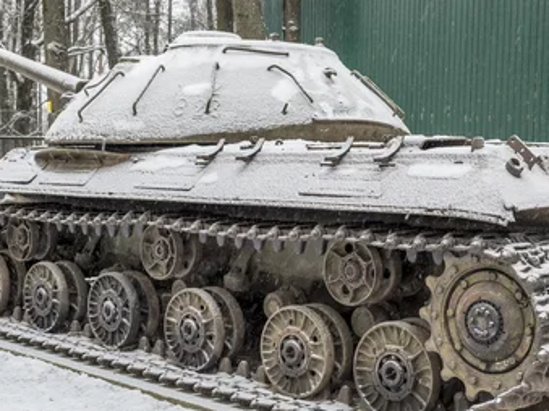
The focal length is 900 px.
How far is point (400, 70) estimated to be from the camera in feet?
42.0

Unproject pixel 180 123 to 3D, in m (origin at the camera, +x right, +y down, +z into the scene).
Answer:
(-0.73, -0.64, 7.09)

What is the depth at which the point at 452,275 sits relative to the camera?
4779 millimetres

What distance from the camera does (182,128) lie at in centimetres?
707

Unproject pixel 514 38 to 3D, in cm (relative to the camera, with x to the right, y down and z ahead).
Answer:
(298, -209, 1101)

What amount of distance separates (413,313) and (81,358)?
2.85 metres

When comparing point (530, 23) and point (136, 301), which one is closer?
point (136, 301)

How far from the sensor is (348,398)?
18.3 ft

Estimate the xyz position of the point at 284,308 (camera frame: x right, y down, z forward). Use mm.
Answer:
(65, 676, 5917)

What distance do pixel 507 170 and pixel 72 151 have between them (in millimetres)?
4115

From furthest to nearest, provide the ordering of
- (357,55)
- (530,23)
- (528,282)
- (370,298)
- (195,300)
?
(357,55)
(530,23)
(195,300)
(370,298)
(528,282)

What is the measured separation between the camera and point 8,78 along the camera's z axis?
25.7m

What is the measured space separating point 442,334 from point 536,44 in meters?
6.86

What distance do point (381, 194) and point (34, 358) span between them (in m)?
3.70

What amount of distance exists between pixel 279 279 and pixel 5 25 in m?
20.7

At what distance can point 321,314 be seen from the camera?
18.9ft

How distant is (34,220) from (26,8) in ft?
44.6

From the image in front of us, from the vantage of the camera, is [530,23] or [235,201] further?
[530,23]

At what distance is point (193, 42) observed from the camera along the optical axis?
7817 mm

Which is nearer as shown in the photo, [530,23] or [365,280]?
[365,280]

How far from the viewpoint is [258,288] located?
6.77 meters

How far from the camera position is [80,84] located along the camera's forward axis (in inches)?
363

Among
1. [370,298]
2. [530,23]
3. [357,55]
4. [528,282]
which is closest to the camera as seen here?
[528,282]
